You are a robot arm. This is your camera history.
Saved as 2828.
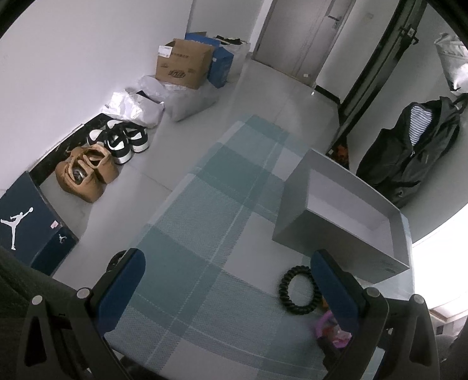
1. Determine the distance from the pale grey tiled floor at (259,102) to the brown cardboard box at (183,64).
The distance is about 66.3 centimeters.
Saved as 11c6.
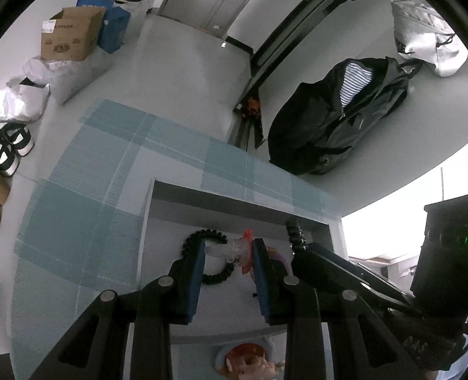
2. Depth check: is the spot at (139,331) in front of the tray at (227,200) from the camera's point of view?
Yes.
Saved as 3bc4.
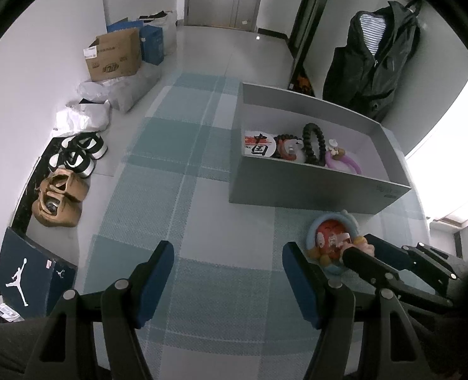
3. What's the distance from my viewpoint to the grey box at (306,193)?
Around 15.3 centimeters.
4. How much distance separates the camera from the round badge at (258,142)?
It's 19.8 centimeters away.
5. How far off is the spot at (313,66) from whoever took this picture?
97.8 centimeters, roughly.
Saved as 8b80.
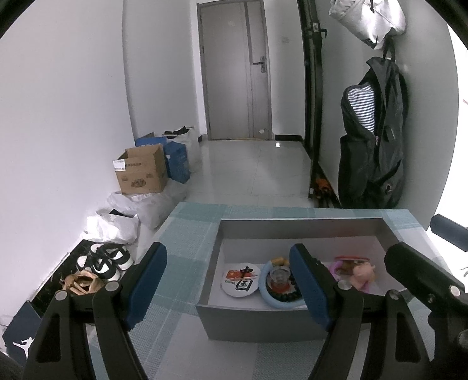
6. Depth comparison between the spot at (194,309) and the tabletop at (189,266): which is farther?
The tabletop at (189,266) lies farther out.
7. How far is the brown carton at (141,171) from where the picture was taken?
The depth is 94.5 centimeters.
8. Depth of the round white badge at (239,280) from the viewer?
Somewhere near 18.0 centimeters.
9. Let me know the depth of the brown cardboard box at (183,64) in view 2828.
About 81.5 centimeters.
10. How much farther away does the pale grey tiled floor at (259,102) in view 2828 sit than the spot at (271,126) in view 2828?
That's about 98.0 centimeters.
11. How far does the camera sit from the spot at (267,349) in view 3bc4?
Estimated at 11.1 centimeters.
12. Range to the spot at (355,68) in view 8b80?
I'd say 60.9 centimeters.
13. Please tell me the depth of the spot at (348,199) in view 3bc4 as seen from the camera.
Its depth is about 16.0 centimeters.
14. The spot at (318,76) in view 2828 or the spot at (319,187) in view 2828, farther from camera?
The spot at (318,76) in view 2828, by depth.
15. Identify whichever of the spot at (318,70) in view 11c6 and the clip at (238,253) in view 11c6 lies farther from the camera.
The spot at (318,70) in view 11c6 is the farther one.
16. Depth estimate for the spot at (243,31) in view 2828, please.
Looks like 158.6 centimeters.
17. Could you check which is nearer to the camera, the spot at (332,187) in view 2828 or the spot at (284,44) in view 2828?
The spot at (332,187) in view 2828 is closer.
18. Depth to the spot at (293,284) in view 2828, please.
It's about 17.4 centimeters away.
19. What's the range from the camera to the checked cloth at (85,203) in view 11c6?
Its depth is about 13.0 centimeters.
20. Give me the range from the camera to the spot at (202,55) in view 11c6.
It's roughly 127.5 centimeters from the lens.
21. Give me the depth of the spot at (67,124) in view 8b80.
62.3 centimeters.
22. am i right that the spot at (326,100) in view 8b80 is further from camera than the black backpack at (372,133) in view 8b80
Yes.
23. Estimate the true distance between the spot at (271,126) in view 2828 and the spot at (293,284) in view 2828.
Somewhere around 26.5 centimeters.
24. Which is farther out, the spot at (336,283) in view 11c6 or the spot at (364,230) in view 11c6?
Looks like the spot at (364,230) in view 11c6.
